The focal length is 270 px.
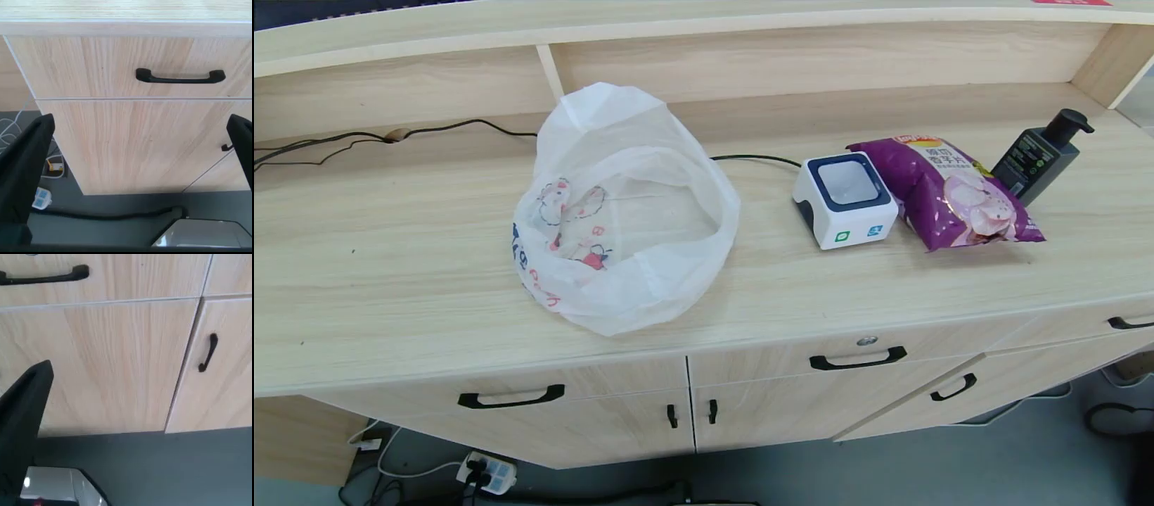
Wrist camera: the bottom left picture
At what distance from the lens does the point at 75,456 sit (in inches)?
45.55

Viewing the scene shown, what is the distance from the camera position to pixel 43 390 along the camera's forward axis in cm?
11.5

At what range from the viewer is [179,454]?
3.741 feet

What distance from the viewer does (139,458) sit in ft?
3.741
